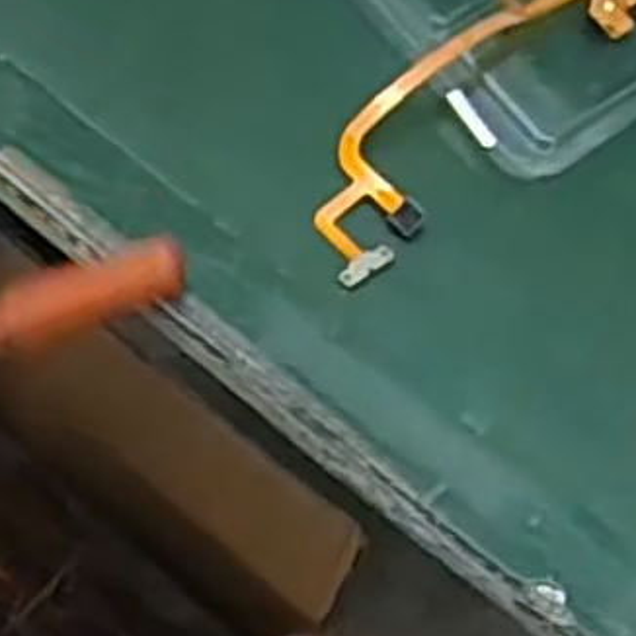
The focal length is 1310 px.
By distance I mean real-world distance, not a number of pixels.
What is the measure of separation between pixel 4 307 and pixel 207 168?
60 millimetres

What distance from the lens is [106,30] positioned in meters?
0.332

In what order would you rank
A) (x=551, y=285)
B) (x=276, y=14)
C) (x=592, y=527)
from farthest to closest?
1. (x=276, y=14)
2. (x=551, y=285)
3. (x=592, y=527)

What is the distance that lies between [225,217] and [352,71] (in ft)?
0.175

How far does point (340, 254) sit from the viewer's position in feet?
0.995

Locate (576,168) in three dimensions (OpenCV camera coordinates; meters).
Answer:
(0.063, -0.036, 0.323)

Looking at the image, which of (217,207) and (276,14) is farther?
(276,14)

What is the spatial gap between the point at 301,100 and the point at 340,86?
0.010 meters

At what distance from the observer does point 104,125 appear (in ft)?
1.046

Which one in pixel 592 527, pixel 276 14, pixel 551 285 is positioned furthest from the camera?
pixel 276 14

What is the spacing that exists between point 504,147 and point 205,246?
0.078 metres

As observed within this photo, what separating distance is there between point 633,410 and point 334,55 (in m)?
0.117

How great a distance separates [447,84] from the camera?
1.082 feet

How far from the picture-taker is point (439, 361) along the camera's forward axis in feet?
0.959

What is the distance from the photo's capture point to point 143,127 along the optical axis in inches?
12.58

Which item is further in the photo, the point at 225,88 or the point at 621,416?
the point at 225,88

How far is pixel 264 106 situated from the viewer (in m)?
0.327

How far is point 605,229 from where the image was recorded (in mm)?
315

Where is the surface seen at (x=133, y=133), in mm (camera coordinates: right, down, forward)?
(-44, -43, 318)

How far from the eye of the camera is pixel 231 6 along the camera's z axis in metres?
0.341

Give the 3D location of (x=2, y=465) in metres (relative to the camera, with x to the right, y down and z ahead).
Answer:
(-0.219, 0.102, 0.903)

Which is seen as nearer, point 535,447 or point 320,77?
point 535,447

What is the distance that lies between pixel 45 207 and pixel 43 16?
5.4 centimetres
